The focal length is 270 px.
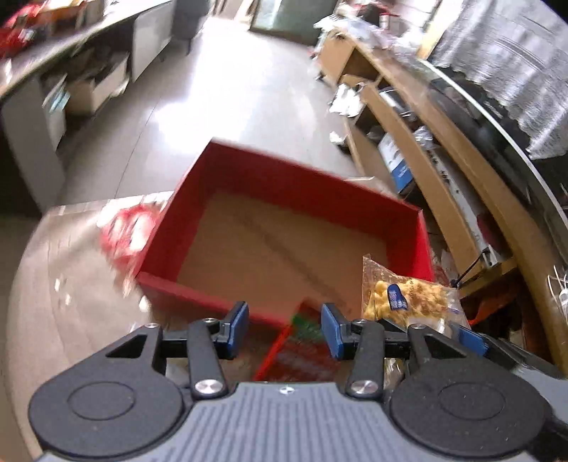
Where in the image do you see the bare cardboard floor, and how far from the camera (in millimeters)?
[255,256], 290 millimeters

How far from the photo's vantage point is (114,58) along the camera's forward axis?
1.831 feet

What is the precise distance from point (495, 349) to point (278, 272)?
8.95 inches

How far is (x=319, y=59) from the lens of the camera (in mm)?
1290

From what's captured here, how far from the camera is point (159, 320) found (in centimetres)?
22.4

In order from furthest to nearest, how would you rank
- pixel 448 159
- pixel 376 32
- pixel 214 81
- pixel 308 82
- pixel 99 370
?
pixel 308 82 > pixel 214 81 > pixel 376 32 > pixel 448 159 > pixel 99 370

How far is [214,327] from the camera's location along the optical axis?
0.105 m

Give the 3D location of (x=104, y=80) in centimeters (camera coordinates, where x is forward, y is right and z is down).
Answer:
(51.9, -53.7, -48.9)

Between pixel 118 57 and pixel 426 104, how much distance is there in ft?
3.137

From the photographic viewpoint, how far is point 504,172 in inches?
18.18

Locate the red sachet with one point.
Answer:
[294, 350]

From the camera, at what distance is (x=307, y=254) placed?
310 millimetres

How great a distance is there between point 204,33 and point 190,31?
68.3 cm

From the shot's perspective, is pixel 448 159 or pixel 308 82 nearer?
pixel 448 159

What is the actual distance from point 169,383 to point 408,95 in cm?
70.1

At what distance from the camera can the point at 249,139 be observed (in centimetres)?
85.2

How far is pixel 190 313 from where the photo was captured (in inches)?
8.17

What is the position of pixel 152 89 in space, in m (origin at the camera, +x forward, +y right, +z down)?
(0.890, -0.581, -0.682)

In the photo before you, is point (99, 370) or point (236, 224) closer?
point (99, 370)
